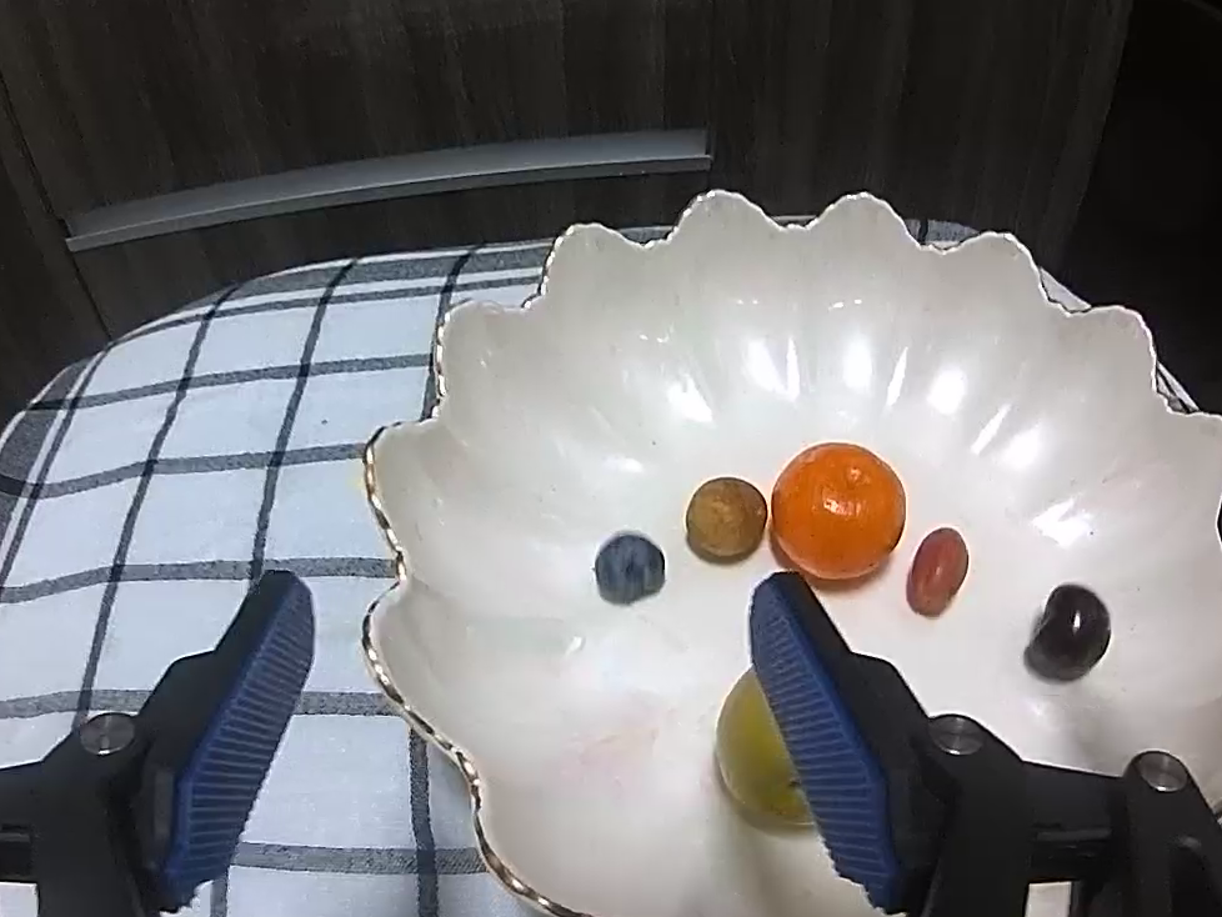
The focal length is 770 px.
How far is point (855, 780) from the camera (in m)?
0.072
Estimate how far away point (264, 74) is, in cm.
54.5
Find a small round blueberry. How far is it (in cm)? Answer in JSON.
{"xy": [629, 567], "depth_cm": 23.3}
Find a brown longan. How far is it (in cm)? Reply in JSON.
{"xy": [725, 517], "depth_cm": 23.8}
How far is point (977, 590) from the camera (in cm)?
22.6
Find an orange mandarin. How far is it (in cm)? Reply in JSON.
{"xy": [837, 511], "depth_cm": 22.2}
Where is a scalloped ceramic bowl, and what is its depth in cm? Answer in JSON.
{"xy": [816, 336], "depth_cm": 29.7}
